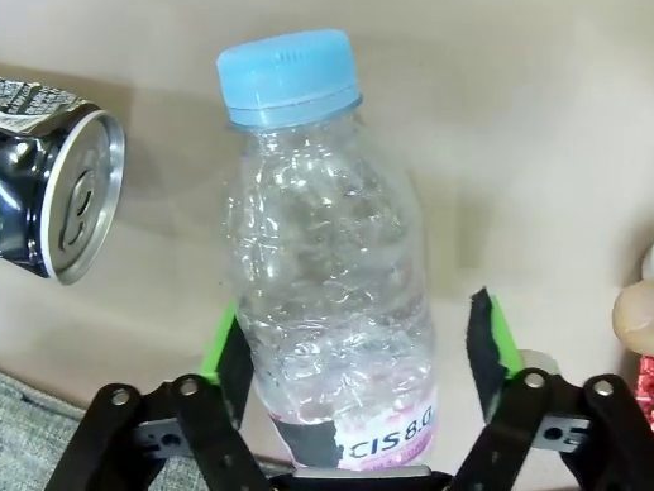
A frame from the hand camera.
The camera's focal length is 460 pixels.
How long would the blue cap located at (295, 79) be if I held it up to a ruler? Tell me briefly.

About 29 millimetres, I think.

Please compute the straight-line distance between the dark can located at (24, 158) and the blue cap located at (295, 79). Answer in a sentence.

They're about 70 millimetres apart.

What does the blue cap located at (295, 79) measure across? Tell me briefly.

Something like 20 millimetres.

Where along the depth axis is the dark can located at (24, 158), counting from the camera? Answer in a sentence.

That's 94 millimetres.

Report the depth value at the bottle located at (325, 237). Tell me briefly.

Close to 105 millimetres.

